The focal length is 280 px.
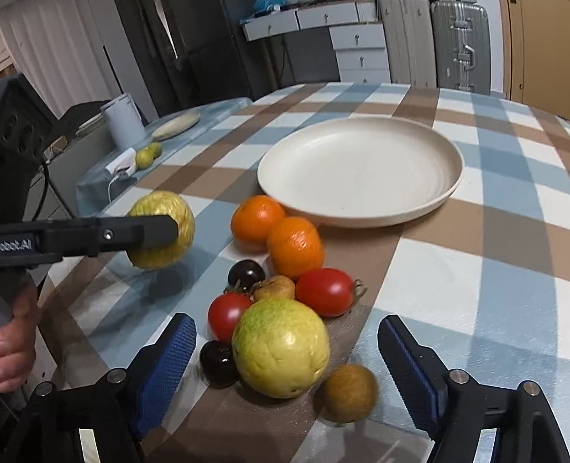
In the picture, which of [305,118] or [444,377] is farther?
[305,118]

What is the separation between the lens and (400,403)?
0.357ft

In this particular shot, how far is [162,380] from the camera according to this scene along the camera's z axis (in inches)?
2.97

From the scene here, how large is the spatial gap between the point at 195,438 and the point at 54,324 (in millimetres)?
221

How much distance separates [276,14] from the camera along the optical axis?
1618mm

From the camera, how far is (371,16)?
4.653 ft

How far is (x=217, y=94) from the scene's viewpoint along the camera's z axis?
7.700ft

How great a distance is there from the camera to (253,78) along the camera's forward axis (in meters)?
2.141

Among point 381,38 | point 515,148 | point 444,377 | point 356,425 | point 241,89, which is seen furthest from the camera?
point 241,89

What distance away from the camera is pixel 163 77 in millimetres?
2516

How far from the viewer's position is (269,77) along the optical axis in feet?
7.520

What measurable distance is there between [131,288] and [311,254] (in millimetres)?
171

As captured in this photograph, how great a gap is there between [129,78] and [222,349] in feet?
12.233

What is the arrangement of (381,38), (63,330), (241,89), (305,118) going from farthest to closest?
1. (241,89)
2. (381,38)
3. (305,118)
4. (63,330)

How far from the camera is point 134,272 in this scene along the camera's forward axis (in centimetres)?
24.2

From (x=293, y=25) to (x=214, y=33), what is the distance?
0.708 meters

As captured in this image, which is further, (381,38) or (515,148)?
(381,38)

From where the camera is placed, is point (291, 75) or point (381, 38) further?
point (291, 75)

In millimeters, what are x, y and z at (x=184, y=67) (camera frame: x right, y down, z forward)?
(-984, -1635, 2296)

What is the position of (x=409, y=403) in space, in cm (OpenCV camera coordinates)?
(4.1, 5.6, 7.3)

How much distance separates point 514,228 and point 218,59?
2.519 metres

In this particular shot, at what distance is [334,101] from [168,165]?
328 mm

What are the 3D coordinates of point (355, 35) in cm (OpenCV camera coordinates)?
(48.0, -136.8, 155.0)
